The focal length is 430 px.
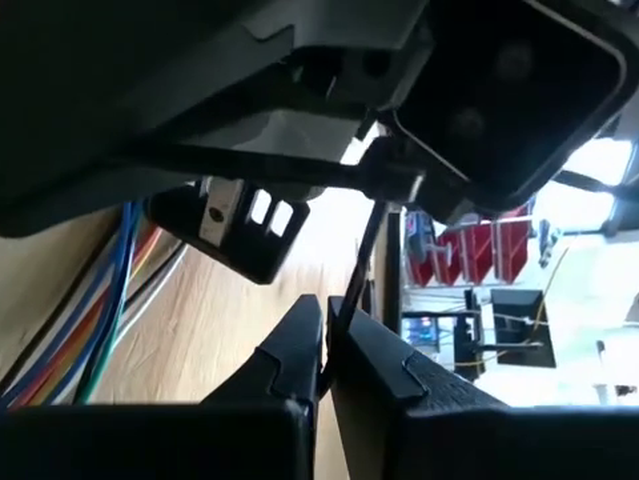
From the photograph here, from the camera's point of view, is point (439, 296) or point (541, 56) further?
point (439, 296)

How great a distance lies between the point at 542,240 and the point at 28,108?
4062mm

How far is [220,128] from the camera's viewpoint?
0.230 feet

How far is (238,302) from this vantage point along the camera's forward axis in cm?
22.2

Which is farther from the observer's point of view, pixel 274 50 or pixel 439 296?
pixel 439 296

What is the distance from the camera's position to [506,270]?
12.234ft

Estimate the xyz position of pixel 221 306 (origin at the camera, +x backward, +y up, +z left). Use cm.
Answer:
(-20.5, -3.2, 4.7)

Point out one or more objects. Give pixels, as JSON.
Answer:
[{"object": "thin black ziptie strip", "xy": [349, 296]}]

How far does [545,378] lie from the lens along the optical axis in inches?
129.08

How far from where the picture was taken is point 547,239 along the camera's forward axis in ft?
11.970

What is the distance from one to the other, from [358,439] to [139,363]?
0.341 feet

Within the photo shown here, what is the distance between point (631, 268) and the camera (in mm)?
3410

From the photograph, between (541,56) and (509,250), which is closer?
(541,56)

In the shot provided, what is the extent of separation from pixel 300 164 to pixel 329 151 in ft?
0.116

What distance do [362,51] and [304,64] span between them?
1.4 cm

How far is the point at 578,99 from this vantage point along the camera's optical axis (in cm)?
10.3

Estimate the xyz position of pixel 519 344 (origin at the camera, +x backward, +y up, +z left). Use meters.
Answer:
(-3.276, -0.765, -1.458)

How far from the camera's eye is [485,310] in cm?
348.4
